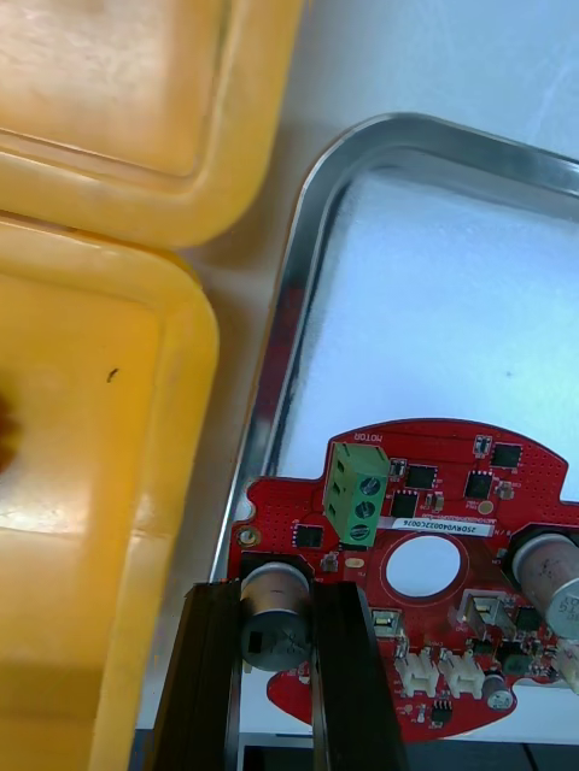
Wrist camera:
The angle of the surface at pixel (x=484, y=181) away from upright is 11°.
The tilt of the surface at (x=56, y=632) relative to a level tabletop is 2°.
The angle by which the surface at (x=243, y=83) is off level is 1°.
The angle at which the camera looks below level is 68°.
